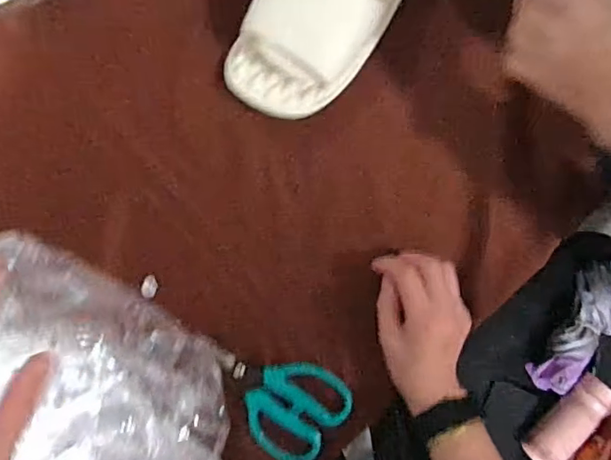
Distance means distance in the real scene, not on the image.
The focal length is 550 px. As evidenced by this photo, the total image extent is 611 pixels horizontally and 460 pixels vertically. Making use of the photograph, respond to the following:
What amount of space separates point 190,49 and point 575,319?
63.1cm

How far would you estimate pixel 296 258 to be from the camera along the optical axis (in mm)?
503

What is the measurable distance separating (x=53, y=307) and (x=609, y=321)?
27.70 inches

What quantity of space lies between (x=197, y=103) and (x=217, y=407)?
26.5 cm

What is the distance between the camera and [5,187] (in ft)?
1.57

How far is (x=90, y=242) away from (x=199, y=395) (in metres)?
0.16

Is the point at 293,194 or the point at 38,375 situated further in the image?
the point at 293,194

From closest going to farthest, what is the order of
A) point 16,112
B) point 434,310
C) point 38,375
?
point 38,375
point 434,310
point 16,112

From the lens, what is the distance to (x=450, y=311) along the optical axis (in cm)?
44.7

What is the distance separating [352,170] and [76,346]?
0.910 feet

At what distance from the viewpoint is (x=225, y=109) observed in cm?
50.0

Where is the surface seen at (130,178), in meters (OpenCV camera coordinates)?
(-0.149, -0.043, 0.503)

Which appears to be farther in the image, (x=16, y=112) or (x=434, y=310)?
(x=16, y=112)

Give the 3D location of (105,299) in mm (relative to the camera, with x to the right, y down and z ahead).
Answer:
(-166, 60, 481)

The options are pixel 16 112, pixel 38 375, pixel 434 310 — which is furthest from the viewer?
pixel 16 112

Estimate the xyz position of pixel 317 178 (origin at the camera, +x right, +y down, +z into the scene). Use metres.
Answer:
(0.013, -0.045, 0.500)

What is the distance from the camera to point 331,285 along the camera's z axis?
503 millimetres

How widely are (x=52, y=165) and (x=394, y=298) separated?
12.06 inches

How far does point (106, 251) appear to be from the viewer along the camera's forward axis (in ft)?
1.63

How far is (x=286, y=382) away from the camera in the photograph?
0.49 m

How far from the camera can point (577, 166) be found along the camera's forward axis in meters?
0.47

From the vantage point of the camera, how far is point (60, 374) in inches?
18.59
